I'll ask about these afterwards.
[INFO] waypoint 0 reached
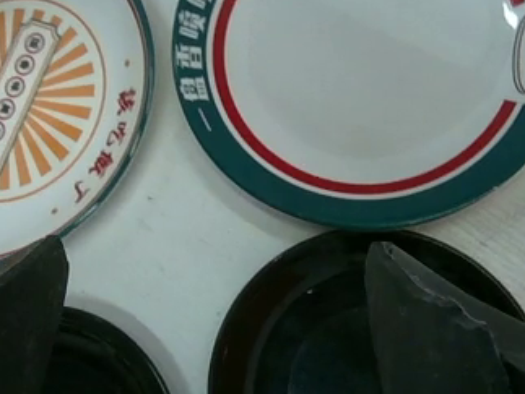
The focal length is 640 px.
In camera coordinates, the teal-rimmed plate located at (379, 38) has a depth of thirty-three centimetres.
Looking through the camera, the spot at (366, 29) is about thirty-three centimetres away.
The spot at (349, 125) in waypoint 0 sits thirty-two centimetres from the camera.
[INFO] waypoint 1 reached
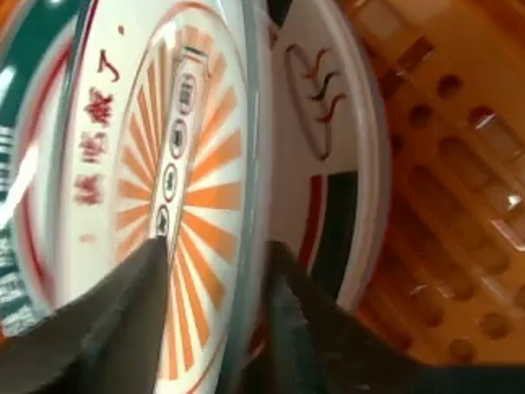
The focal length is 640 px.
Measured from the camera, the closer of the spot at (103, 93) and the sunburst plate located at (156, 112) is the sunburst plate located at (156, 112).
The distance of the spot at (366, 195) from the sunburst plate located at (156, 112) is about seven centimetres.
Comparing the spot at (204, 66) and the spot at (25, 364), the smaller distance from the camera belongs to the spot at (25, 364).
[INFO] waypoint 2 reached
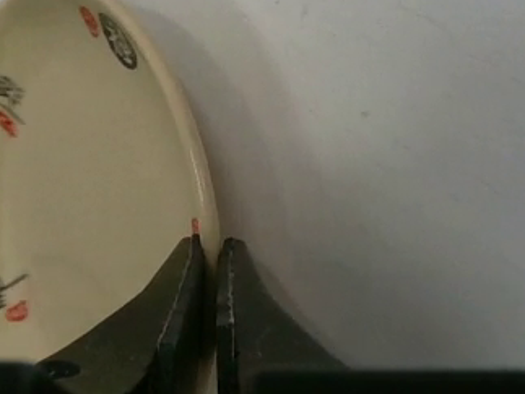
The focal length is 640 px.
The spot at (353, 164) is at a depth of fifteen centimetres.
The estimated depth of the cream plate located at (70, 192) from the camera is twenty centimetres.
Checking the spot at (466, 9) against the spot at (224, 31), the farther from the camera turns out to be the spot at (224, 31).
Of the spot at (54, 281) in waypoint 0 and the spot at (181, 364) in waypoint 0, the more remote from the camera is the spot at (181, 364) in waypoint 0.
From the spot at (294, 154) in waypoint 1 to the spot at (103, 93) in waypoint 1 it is eight centimetres.
